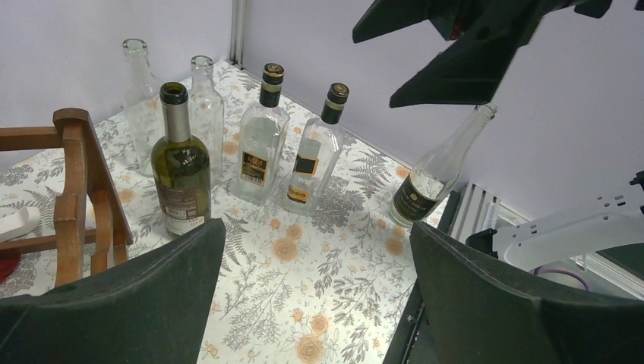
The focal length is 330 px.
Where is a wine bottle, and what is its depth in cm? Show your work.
Pixel: (180, 158)
Endpoints: (152, 164), (207, 152)
Apparent size = sqrt((207 - 152)^2 + (164 - 152)^2) = 56 px
Physical size: about 6.9 cm
Depth = focal length * physical size / apparent size = 330 * 6.9 / 56 = 40.7 cm
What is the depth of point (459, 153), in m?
0.55
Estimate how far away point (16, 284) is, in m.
0.45
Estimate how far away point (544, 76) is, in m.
0.62
